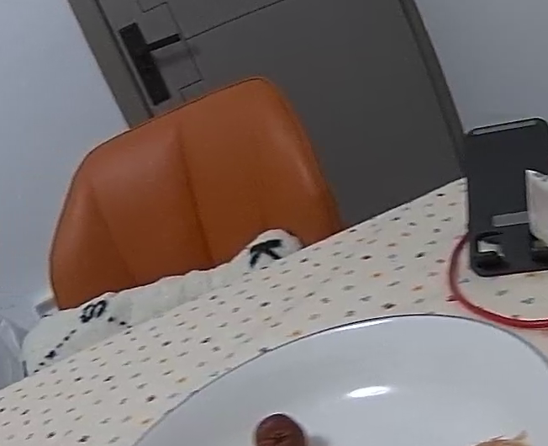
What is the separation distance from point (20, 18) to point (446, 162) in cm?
130.8

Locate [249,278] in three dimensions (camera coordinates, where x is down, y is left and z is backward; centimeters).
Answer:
(5.1, 2.3, -57.2)

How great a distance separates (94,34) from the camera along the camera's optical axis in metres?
1.64

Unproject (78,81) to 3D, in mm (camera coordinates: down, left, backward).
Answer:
(-411, 538, -1681)

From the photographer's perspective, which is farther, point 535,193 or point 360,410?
point 535,193

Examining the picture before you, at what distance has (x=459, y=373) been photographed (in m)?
0.27

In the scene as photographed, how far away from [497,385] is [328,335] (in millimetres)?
100

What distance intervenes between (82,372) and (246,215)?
376 mm

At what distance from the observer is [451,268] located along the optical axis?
41.9 cm

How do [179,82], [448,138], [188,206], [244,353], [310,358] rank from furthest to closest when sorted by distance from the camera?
[448,138] → [179,82] → [188,206] → [244,353] → [310,358]

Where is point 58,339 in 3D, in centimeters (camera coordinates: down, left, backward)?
(16.1, 31.0, -85.6)

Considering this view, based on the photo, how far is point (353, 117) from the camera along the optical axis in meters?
1.79

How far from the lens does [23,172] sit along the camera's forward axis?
5.614 feet

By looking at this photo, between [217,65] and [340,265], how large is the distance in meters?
1.31

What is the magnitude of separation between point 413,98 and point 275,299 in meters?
1.43

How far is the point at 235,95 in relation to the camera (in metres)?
0.86

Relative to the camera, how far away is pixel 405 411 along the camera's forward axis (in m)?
0.28

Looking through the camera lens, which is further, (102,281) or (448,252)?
(102,281)

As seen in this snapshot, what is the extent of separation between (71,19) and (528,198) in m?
1.54

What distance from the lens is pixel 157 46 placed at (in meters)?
1.67

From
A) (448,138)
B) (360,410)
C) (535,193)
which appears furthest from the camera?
(448,138)

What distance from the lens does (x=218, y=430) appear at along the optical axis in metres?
0.30

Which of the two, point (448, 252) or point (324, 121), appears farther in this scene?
point (324, 121)
